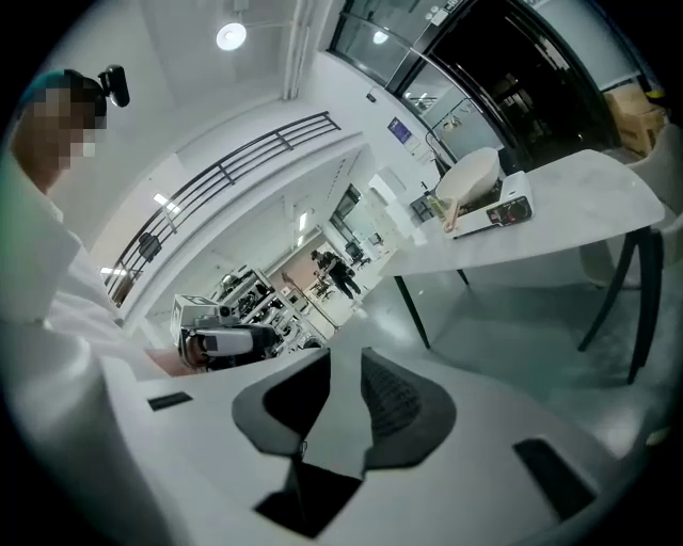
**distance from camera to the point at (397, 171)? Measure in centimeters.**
That's 260 cm.

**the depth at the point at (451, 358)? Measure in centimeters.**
81 cm, roughly.

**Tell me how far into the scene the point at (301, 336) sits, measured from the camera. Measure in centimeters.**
Around 226 cm.

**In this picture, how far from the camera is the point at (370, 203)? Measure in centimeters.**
Estimated at 333 cm.

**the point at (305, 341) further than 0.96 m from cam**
yes

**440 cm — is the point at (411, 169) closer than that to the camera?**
yes

